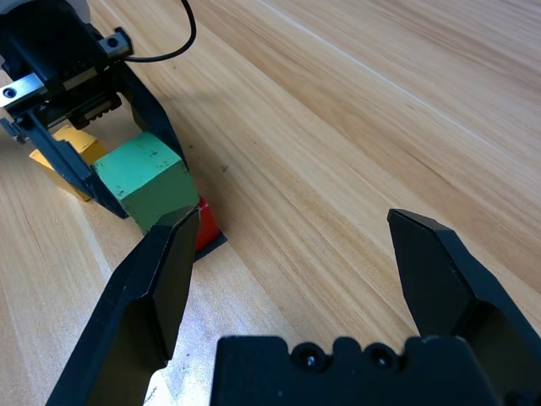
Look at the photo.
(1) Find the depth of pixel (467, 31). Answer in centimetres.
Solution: 36.6 cm
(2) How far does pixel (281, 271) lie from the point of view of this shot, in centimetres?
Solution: 22.8 cm
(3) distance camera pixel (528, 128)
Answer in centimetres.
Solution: 27.9 cm
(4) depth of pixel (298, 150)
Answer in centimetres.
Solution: 28.8 cm
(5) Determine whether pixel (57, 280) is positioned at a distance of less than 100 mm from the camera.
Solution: no
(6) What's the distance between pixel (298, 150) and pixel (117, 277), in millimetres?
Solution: 223 mm
